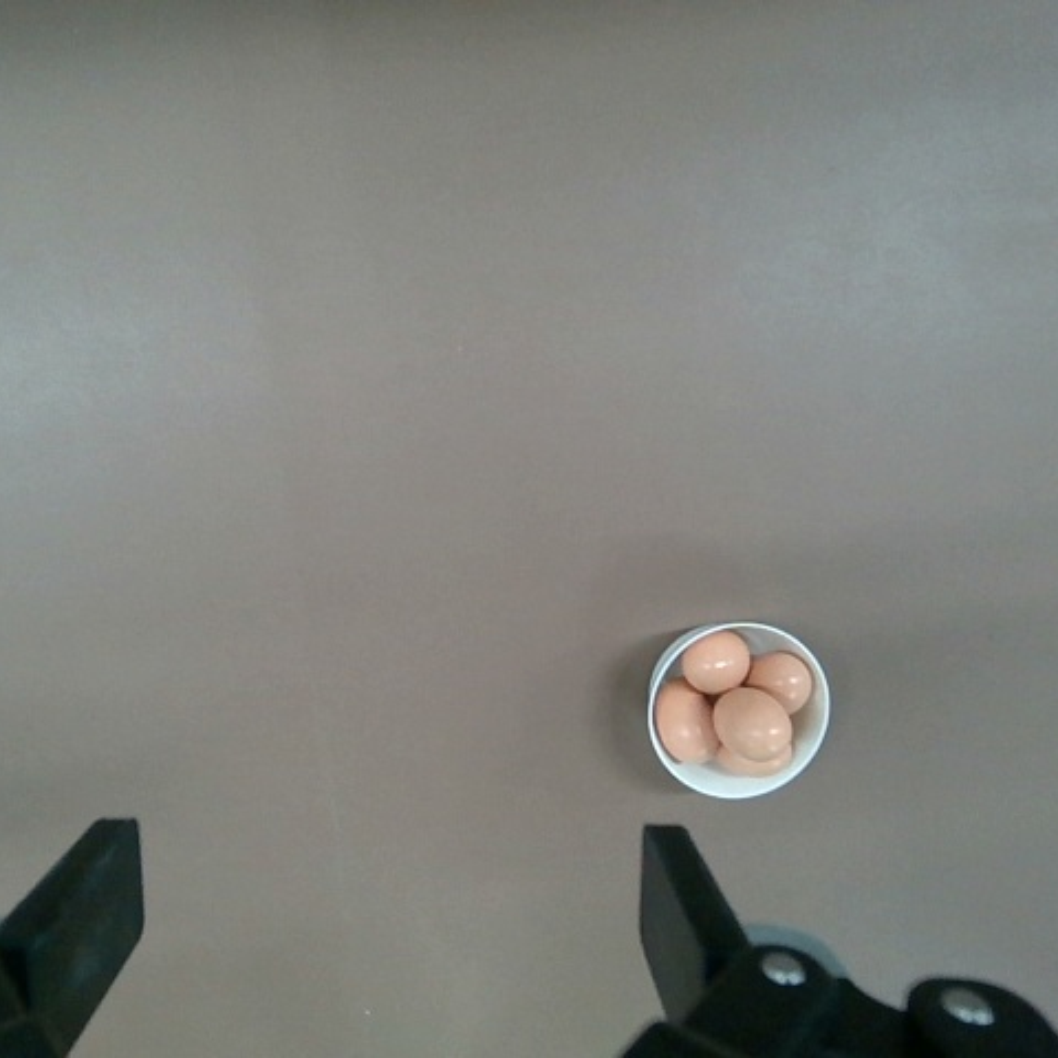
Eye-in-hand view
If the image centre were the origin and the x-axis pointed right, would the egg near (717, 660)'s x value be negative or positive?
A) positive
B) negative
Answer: A
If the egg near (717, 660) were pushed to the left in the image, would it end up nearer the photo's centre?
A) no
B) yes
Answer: B
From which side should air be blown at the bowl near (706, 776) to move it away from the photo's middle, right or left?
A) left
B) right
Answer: A
